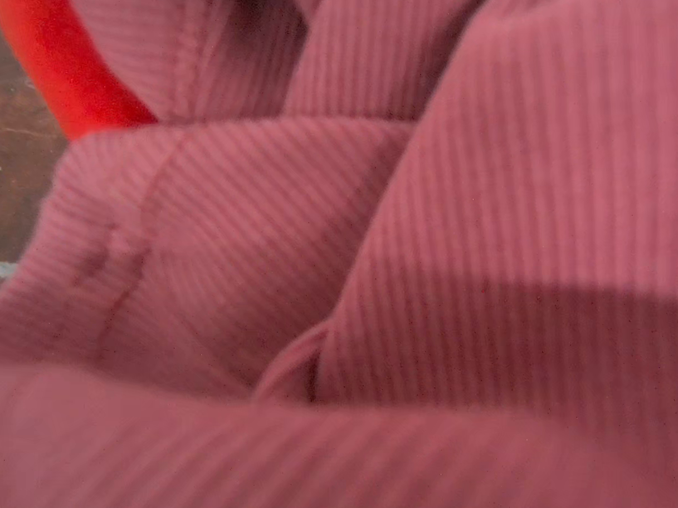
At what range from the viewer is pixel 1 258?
152 millimetres

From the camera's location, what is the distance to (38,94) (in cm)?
16.6

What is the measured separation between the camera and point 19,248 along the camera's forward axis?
15.3cm

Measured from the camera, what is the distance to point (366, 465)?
36mm

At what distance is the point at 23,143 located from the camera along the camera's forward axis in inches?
6.36

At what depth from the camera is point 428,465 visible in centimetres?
3.6

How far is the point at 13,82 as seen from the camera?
0.549ft

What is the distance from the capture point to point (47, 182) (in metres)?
0.158

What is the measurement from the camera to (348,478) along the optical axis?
36 mm
